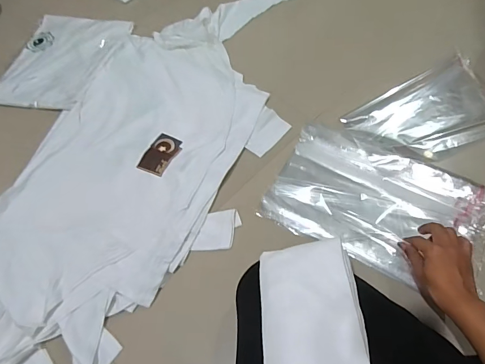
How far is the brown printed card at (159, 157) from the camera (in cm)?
75.9
